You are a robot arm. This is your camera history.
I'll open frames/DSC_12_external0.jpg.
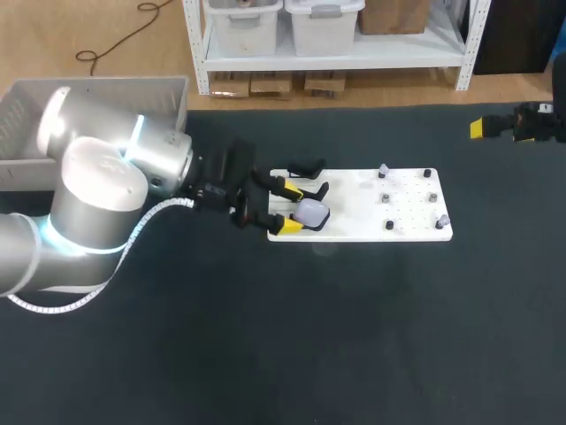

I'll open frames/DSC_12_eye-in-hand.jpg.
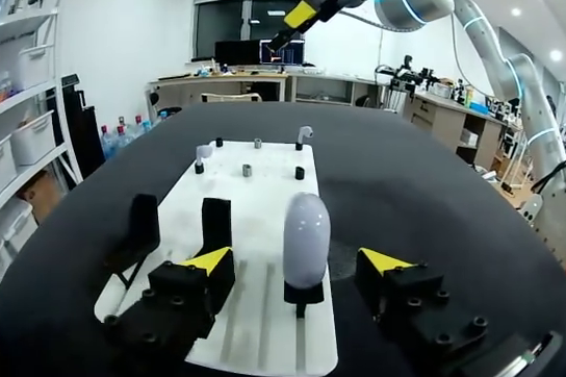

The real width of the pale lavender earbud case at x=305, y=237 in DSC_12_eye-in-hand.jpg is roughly 2.2 cm.
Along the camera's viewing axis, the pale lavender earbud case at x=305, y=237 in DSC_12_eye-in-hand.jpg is 9.8 cm out.
